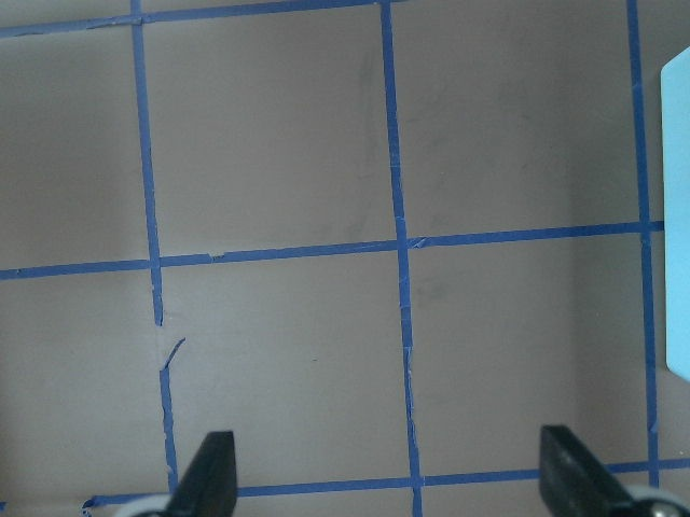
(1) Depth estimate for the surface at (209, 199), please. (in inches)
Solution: roughly 19.5 inches
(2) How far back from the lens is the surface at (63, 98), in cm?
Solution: roughly 49.2 centimetres
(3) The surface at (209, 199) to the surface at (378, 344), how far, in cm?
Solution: roughly 22.2 centimetres
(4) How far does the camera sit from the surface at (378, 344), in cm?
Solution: roughly 50.0 centimetres
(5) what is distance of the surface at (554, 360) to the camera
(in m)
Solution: roughly 0.498 metres
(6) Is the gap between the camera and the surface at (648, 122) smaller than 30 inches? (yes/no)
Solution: yes
